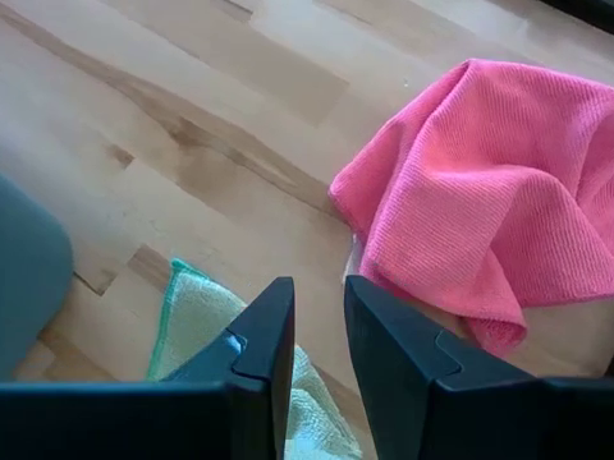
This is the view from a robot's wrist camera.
[INFO] range to the pink towel at column 509, row 192: 23.1 cm.
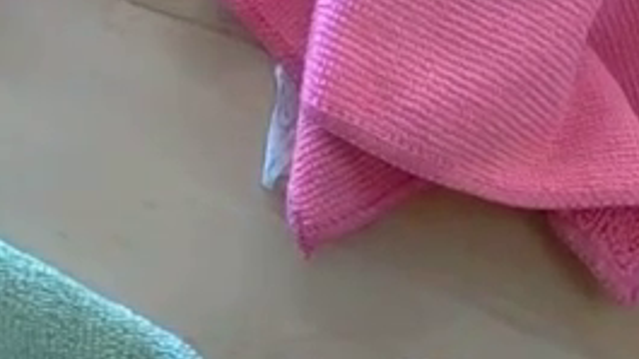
[INFO] range to the pink towel at column 584, row 13: 18.5 cm.
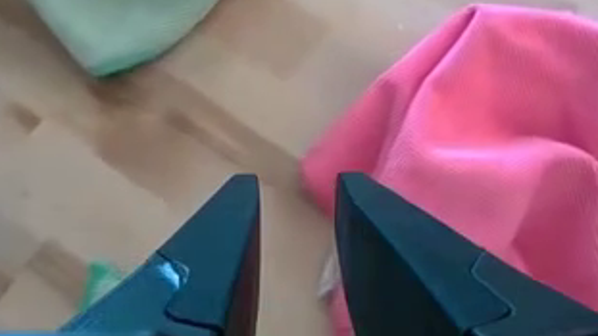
[INFO] range to the pink towel at column 564, row 144: 28.6 cm.
